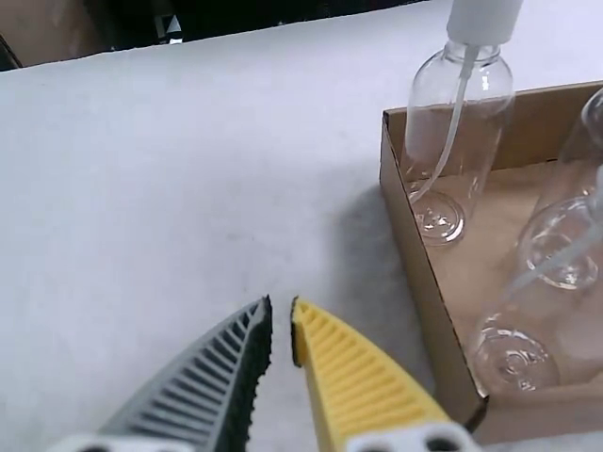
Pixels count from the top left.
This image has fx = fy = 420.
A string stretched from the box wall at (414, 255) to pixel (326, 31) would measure 26 centimeters.
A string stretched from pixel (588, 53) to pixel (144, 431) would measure 37 centimeters.
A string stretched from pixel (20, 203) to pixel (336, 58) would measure 26 centimeters.
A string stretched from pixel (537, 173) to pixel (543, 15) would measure 18 centimeters.
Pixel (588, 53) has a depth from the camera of 31 centimeters.
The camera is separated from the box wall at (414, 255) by 19 centimeters.
